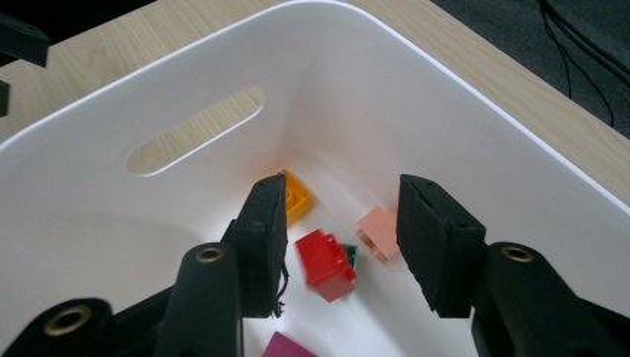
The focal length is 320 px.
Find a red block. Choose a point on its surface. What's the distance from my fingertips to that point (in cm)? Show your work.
Where the fingertips would meet: at (339, 203), depth ≈ 11.2 cm
Red block: at (329, 271), depth ≈ 18.6 cm
Ahead = object depth - fingertip depth = 18.6 - 11.2 = 7.4 cm
Right of the fingertips ≈ 0.0 cm
Down from the fingertips ≈ 4.5 cm
Straight-line distance = √(ahead² + right² + down²) = √(7.4² + 0.0² + 4.5²) = 8.7 cm
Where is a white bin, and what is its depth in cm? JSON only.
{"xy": [369, 115], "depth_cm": 18.9}
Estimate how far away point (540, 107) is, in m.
0.307
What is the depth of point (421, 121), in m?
0.160
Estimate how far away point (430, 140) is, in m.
0.163
